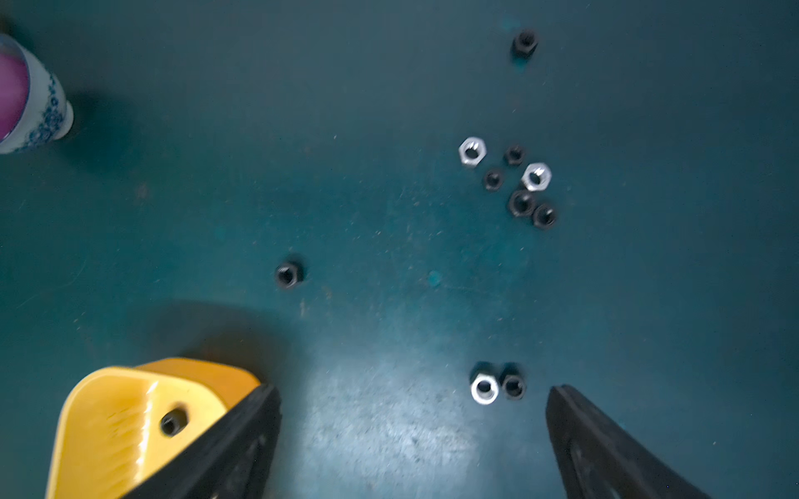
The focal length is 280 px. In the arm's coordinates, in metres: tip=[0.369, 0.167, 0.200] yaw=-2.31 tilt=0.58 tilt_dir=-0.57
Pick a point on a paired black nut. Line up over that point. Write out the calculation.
Paired black nut: at (525, 42)
Spot straight below the gripper: (424, 321)
Gap right in the image ≈ 0.104 m
Gap up in the image ≈ 0.265 m
Image right, in the arm's axes = (cos(yaw), sin(yaw)) = (cos(-2.31), sin(-2.31)) = (-0.674, -0.739)
Image up, in the arm's axes = (-sin(yaw), cos(yaw)) = (0.739, -0.674)
Move = gap right × image right + gap up × image up = 0.104 × (-0.674, -0.739) + 0.265 × (0.739, -0.674) = (0.126, -0.255) m
Goal = tip + move = (0.369, 0.167) + (0.126, -0.255) = (0.495, -0.088) m
Distance to move = √(0.126² + (-0.255)²) = 0.284 m
Lined up before moving (within 0.02 m)? 0.284 ≥ 0.02, so no
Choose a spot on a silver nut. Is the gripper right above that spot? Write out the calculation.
Silver nut: at (472, 148)
Spot straight below the gripper: (424, 321)
Gap right in the image ≈ 0.049 m
Gap up in the image ≈ 0.164 m
Image right, in the arm's axes = (cos(yaw), sin(yaw)) = (cos(-2.31), sin(-2.31)) = (-0.674, -0.739)
Image up, in the arm's axes = (-sin(yaw), cos(yaw)) = (0.739, -0.674)
Move = gap right × image right + gap up × image up = 0.049 × (-0.674, -0.739) + 0.164 × (0.739, -0.674) = (0.088, -0.147) m
Goal = tip + move = (0.369, 0.167) + (0.088, -0.147) = (0.457, 0.020) m
Distance to move = √(0.088² + (-0.147)²) = 0.171 m
Lined up (within 0.02 m)? 0.171 ≥ 0.02, so no
